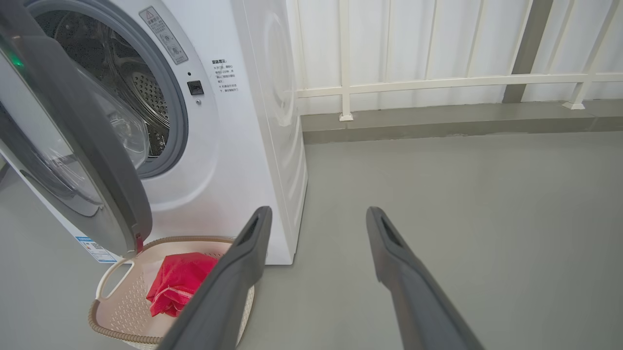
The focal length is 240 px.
Give the depth of the surface at (x=310, y=177) relative to the camera.
Answer:
91.7 cm
Give the depth of the white railing near (x=437, y=82) relative to the camera.
Answer:
107.2 cm
Give the depth of the clothes near (x=177, y=285) relative to the camera.
Answer:
43.4 cm
Give the depth of the basket near (x=102, y=330) relative to the camera.
Answer:
40.3 cm
Give the depth of the surface at (x=317, y=338) relative to the camera.
Answer:
45.4 cm
